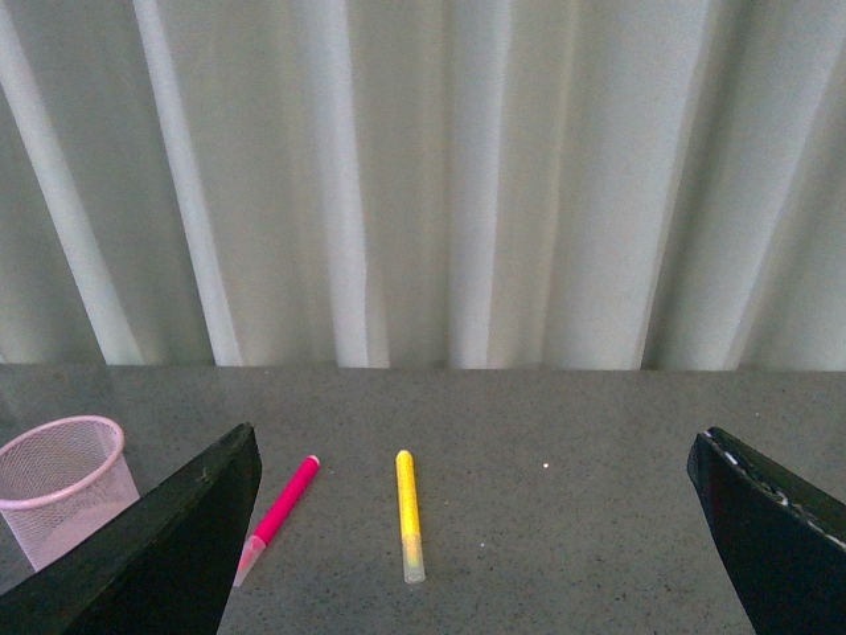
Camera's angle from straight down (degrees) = 62
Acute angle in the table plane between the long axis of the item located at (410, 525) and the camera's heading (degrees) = 5
